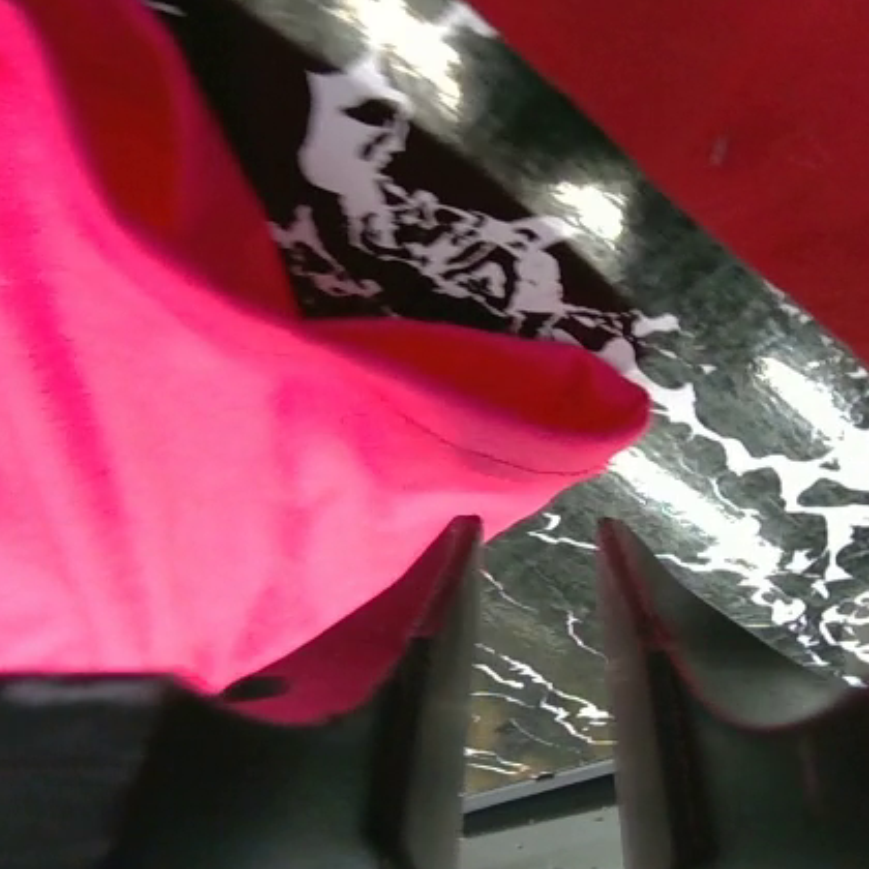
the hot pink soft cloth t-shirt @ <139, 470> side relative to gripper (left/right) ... left
